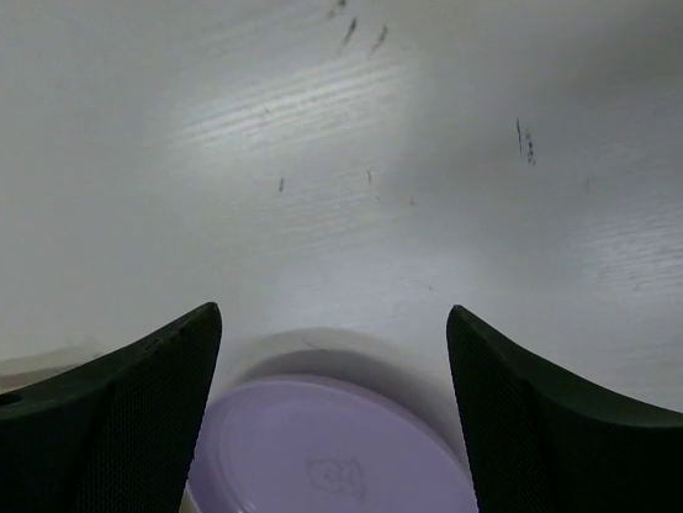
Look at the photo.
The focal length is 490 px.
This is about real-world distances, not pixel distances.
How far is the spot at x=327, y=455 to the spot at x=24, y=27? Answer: ~0.300 m
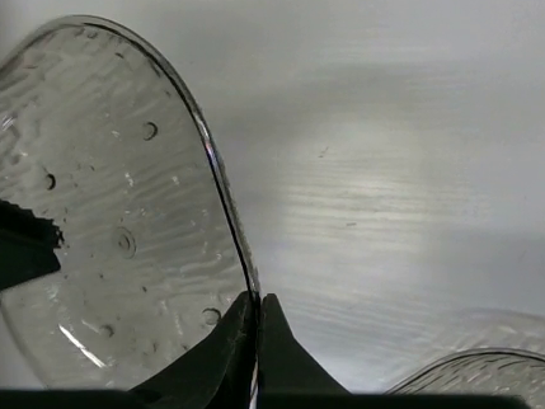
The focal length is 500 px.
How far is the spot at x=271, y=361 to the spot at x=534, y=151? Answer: ~0.187 m
